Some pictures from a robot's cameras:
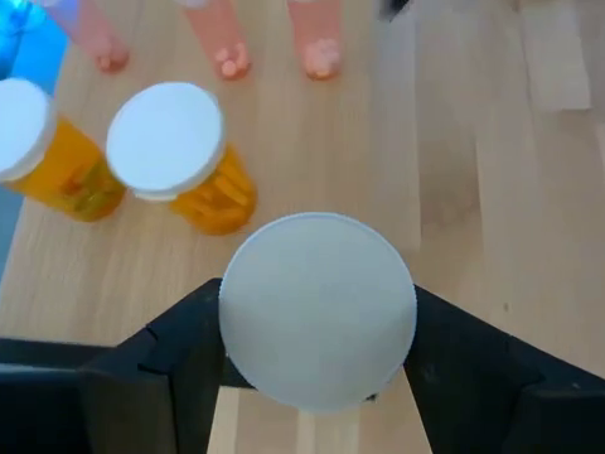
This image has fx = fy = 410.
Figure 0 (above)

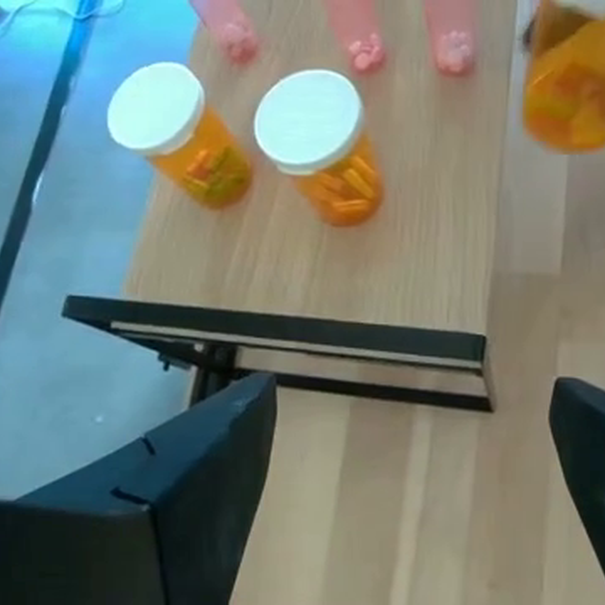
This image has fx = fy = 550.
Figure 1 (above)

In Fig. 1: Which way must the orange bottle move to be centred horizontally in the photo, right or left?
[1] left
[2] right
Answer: 1
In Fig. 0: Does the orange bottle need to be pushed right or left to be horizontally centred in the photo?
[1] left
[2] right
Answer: 2
